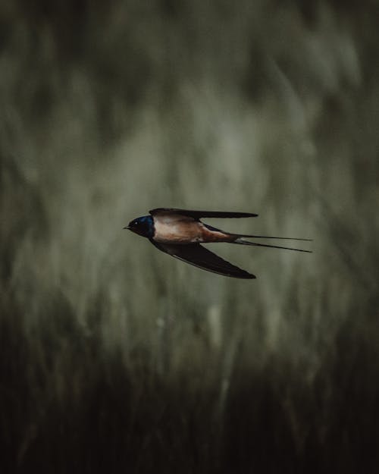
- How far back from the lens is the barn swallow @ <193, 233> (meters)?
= 0.834
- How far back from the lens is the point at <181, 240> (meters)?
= 0.833
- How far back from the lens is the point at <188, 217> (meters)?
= 0.836
